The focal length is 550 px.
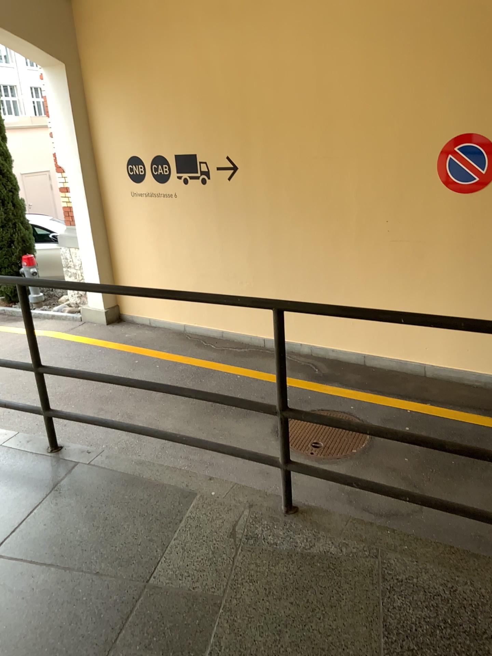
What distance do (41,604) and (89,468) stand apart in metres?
0.82

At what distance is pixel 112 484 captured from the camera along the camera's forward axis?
2.55m

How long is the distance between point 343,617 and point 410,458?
93.5 inches

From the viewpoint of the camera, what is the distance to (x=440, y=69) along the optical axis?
15.1 feet

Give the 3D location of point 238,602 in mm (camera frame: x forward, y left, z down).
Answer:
(1877, 23, 969)

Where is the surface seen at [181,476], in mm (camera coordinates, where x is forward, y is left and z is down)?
(2605, 301, 744)

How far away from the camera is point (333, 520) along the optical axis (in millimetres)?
2230

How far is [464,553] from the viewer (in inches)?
80.4

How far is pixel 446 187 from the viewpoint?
4.83 meters

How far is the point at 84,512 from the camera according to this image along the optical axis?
2.37 meters

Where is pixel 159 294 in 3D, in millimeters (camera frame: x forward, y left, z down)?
(2256, 356, -108)

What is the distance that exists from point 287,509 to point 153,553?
0.57 m

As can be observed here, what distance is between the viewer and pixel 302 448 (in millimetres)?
4359

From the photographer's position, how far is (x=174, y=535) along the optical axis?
2.21m

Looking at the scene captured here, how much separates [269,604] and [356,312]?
3.49 ft

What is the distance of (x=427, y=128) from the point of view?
4.87m

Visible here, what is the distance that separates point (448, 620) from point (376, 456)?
94.0 inches
